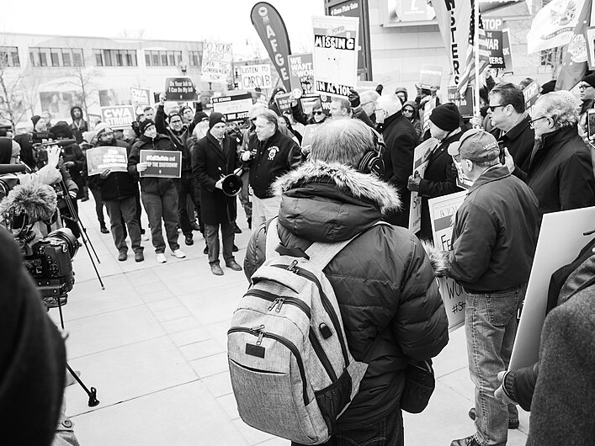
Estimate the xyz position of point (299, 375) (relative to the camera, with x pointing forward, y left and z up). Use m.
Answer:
(1.96, -0.01, -0.58)

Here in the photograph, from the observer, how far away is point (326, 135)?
2.52 metres

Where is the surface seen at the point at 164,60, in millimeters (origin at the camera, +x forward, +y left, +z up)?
(58531, 14908, 18278)

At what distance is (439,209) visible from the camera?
3.65 meters

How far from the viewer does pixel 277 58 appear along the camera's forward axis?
37.4 ft

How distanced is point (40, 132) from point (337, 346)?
12791 millimetres

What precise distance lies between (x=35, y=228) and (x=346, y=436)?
3.49 m

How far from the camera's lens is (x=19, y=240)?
392 centimetres

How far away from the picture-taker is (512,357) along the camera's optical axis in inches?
75.1

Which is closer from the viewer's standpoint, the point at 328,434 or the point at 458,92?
the point at 328,434

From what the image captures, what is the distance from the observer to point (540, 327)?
1969 mm

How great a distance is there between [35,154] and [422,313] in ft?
22.6

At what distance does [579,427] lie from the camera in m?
1.24

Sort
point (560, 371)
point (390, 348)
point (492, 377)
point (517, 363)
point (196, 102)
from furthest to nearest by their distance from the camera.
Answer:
point (196, 102), point (492, 377), point (390, 348), point (517, 363), point (560, 371)

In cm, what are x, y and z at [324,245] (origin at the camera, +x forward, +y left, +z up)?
(218, -11, -9)

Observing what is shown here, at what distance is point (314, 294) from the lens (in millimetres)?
2022

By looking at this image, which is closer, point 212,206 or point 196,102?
point 212,206

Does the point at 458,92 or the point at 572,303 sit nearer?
the point at 572,303

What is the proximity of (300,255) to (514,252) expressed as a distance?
158 cm

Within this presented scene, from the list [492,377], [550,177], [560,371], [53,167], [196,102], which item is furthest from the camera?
[196,102]

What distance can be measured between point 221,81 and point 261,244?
45.0ft

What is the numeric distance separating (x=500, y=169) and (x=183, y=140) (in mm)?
7228

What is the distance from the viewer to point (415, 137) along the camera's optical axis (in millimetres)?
6278
